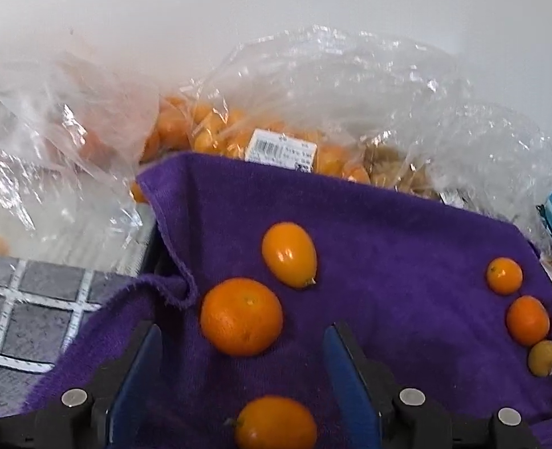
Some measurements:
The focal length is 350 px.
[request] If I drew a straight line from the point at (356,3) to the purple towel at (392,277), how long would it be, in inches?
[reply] The distance is about 11 in.
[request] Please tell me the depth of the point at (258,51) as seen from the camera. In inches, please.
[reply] I'd estimate 12 in.
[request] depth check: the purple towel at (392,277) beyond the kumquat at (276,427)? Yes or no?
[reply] Yes
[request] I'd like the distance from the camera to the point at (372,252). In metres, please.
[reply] About 0.26 m.
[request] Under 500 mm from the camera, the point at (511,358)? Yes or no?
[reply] Yes
